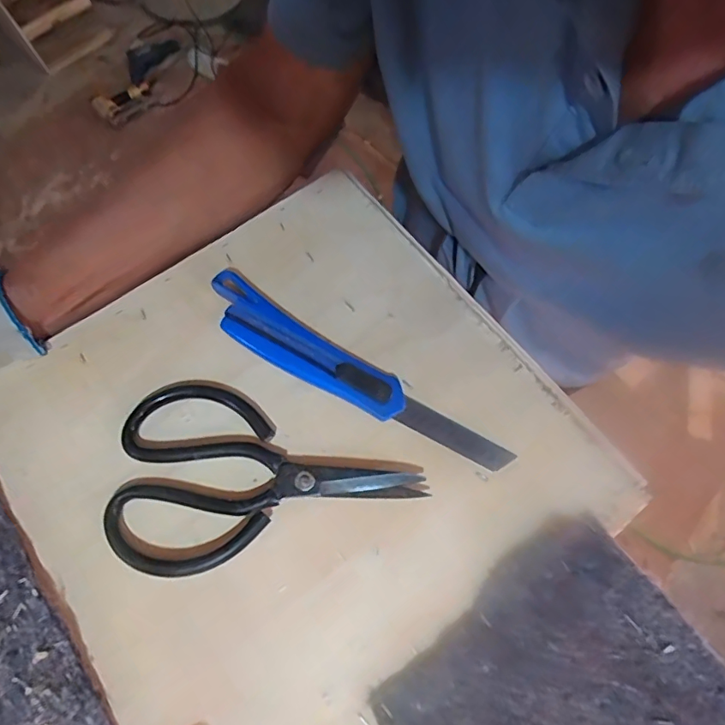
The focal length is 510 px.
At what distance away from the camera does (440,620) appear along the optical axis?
0.294 meters

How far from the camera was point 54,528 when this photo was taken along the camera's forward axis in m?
0.305

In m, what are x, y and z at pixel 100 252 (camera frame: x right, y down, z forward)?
(-0.180, -0.076, 0.349)

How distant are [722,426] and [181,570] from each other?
161.0 cm

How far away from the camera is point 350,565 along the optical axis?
1.005 feet

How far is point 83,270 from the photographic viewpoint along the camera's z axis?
349 millimetres

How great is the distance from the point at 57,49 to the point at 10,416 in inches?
104.59

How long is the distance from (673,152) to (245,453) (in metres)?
0.268

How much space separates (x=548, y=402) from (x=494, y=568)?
0.115 m

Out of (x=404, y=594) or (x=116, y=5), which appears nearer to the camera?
(x=404, y=594)

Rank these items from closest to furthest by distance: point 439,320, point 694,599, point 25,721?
point 25,721, point 439,320, point 694,599

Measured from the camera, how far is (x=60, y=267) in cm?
34.0

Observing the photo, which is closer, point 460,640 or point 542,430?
point 460,640

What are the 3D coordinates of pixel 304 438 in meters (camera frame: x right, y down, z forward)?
(-0.038, 0.049, 0.331)

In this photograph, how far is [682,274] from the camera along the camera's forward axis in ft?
0.811

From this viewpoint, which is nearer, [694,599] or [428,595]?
[428,595]

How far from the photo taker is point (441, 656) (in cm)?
28.5

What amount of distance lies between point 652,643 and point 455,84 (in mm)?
334

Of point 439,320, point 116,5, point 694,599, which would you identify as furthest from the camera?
point 116,5

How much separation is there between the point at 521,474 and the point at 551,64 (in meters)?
0.229

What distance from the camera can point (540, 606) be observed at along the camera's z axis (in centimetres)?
29.4

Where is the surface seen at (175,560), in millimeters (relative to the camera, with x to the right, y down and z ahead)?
(-110, 116, 298)

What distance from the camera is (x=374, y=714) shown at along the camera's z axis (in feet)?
0.901
